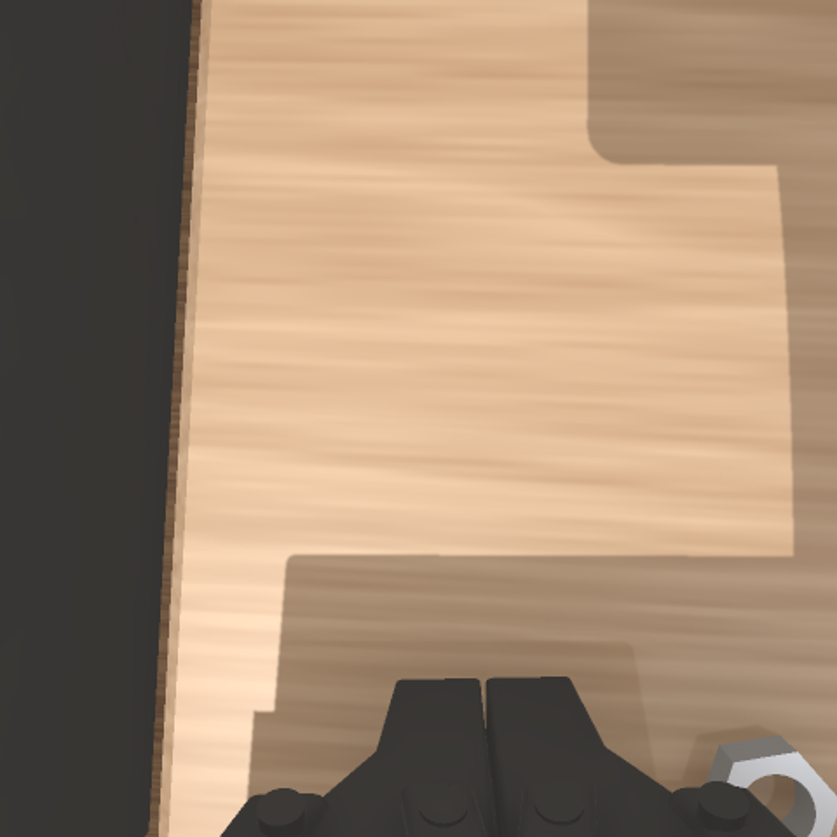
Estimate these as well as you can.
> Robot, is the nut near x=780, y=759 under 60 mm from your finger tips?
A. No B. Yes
B
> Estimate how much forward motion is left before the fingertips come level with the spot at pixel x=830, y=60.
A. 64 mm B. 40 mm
B
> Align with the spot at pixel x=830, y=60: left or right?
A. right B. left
A
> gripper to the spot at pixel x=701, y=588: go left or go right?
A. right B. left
A
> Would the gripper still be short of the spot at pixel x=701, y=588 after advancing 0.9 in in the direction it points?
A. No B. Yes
A
